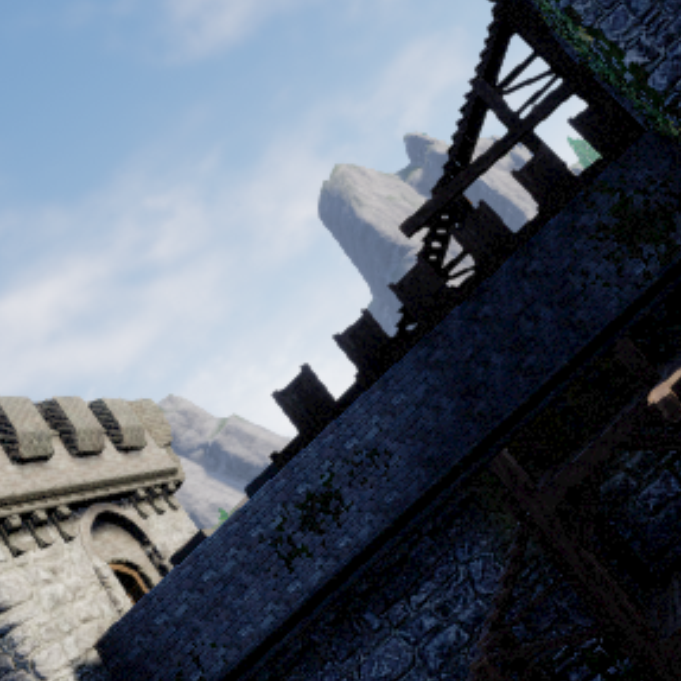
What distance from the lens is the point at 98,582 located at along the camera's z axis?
2273 cm

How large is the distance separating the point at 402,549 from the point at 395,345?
454cm

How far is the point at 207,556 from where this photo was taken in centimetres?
1983

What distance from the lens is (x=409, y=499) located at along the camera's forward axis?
17956 mm

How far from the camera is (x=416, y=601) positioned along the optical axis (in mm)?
18485

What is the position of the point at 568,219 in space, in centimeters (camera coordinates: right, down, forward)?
(516, -268, 1634)

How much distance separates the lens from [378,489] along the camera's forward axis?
59.8 feet

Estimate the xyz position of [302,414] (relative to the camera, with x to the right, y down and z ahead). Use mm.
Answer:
(-721, 1647, 19966)

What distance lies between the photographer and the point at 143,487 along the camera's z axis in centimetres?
2706

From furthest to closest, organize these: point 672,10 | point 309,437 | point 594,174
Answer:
point 309,437 → point 594,174 → point 672,10

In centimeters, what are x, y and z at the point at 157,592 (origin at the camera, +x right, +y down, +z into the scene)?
(-388, 552, 2031)

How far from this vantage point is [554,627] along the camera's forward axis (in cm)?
1735

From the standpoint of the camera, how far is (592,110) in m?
16.9

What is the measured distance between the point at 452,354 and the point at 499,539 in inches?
165

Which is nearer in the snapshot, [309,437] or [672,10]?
[672,10]

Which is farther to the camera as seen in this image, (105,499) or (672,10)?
(105,499)

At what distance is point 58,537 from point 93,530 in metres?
2.29

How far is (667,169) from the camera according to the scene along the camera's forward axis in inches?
608

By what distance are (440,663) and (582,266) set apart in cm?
923

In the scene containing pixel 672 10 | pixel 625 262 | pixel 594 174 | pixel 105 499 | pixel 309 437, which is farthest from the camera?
pixel 105 499

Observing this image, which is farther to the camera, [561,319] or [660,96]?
[561,319]

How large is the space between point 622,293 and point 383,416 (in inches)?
241

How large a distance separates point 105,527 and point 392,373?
37.9ft
